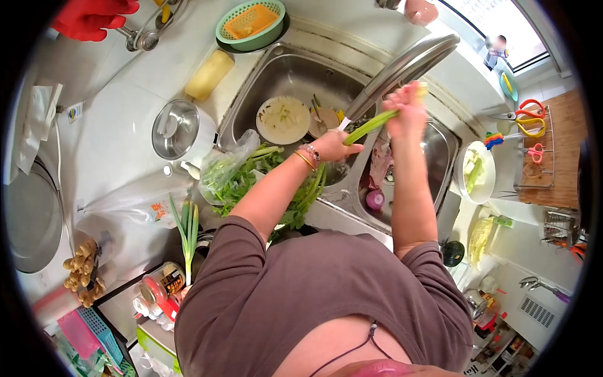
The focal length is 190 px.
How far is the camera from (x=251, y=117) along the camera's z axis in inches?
24.58

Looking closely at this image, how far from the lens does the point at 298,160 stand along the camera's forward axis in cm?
37.7

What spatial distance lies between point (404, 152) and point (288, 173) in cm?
21.8

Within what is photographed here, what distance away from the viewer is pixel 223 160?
1.652ft

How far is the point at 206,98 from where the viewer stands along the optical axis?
21.08 inches

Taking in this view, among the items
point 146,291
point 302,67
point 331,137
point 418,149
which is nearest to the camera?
point 418,149

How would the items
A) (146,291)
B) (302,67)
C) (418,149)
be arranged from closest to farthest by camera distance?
1. (418,149)
2. (146,291)
3. (302,67)

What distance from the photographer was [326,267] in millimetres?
247

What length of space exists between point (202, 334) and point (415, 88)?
18.26 inches

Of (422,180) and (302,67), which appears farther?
(302,67)

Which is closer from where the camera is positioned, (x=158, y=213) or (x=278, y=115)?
(x=158, y=213)

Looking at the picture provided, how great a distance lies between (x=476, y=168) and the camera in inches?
17.33

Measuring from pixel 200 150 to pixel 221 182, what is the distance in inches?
5.60

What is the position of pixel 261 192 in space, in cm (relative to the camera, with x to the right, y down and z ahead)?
(-6.4, 1.4, 33.6)

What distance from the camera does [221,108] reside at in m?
0.538

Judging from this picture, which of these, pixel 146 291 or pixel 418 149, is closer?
pixel 418 149

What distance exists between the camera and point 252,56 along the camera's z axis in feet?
1.717

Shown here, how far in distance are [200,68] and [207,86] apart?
70mm

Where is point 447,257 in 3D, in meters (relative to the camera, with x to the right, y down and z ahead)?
(0.502, 0.245, 0.469)

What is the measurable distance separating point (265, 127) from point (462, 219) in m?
0.806

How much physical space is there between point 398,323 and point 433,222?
21.8 cm

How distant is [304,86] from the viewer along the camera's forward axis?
70.4cm

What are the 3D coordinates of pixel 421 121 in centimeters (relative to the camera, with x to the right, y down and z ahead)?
(21.8, -11.2, 27.6)
